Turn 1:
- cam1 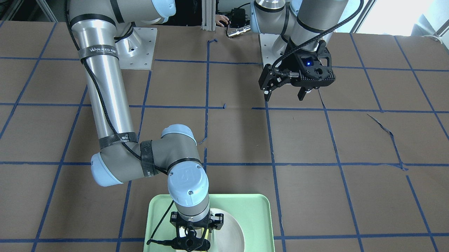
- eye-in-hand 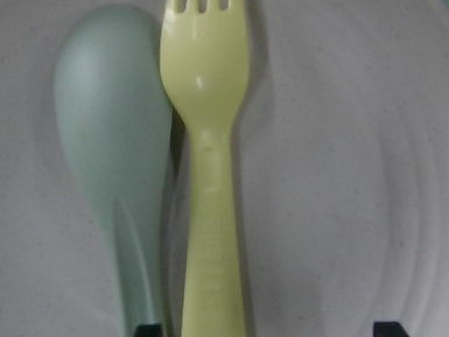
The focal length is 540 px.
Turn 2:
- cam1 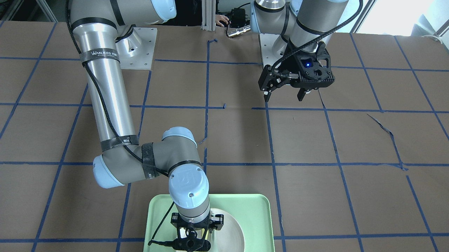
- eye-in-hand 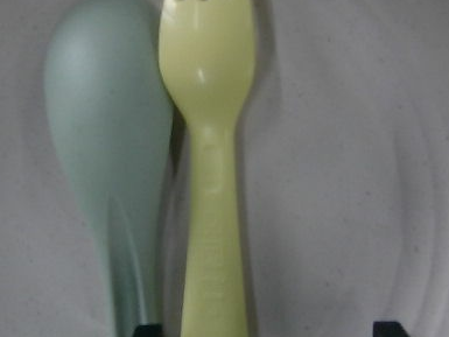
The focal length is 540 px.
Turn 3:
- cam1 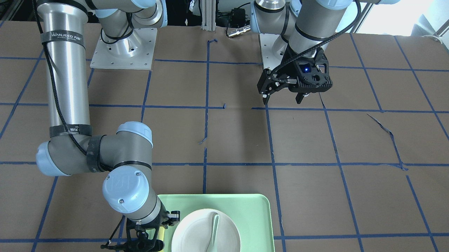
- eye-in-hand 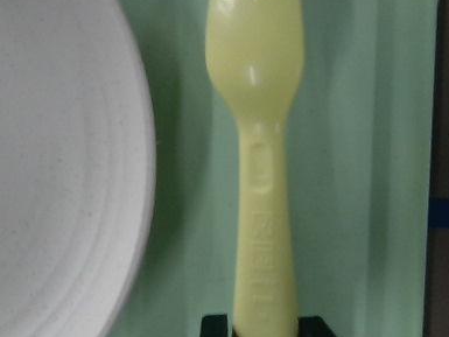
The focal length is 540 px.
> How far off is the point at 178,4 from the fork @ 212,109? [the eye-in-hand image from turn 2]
30 millimeters
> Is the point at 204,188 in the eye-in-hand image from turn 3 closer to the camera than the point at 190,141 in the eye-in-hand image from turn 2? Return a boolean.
false
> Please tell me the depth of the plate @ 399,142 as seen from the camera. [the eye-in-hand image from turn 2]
153 millimeters
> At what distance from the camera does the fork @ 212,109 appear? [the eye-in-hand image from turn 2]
147 millimeters
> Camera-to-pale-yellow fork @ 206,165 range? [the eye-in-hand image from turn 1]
161 millimeters
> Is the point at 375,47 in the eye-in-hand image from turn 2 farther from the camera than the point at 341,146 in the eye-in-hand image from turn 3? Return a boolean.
false
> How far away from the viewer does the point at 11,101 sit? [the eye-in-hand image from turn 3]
179 millimeters
